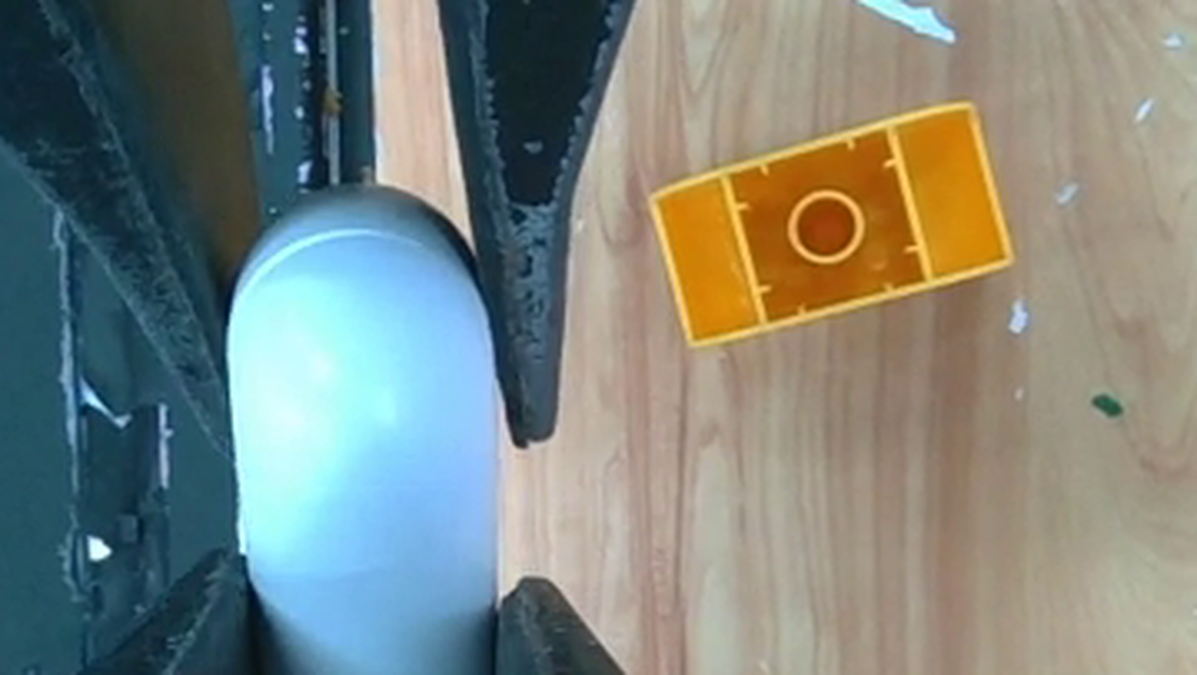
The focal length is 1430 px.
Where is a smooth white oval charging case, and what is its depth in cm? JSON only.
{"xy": [357, 334], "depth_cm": 12.0}
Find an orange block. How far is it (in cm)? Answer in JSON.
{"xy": [856, 217], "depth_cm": 25.9}
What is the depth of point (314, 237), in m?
0.124
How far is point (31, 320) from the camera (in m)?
0.350
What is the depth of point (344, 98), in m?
0.329
